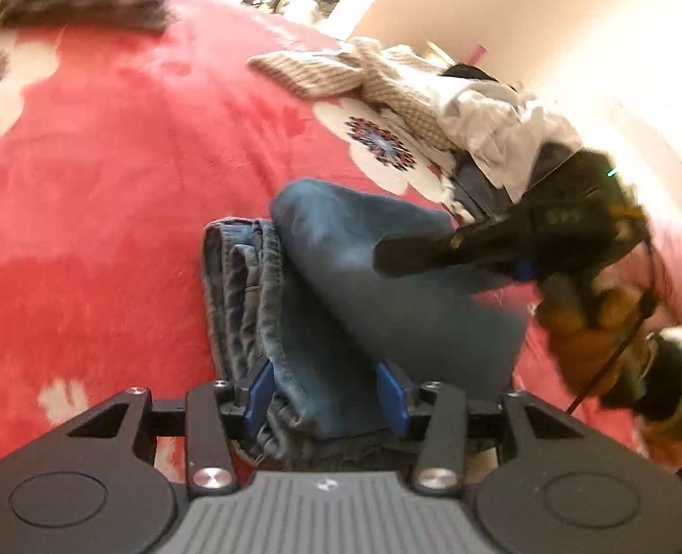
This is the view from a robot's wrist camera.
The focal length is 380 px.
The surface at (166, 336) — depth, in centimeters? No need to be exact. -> 21 centimeters
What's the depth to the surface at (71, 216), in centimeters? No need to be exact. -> 21 centimeters
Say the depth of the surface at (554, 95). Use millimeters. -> 1585 millimeters
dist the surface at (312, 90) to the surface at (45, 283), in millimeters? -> 459 millimeters
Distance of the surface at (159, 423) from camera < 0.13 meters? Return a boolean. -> true
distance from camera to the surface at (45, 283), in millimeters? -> 181 millimeters
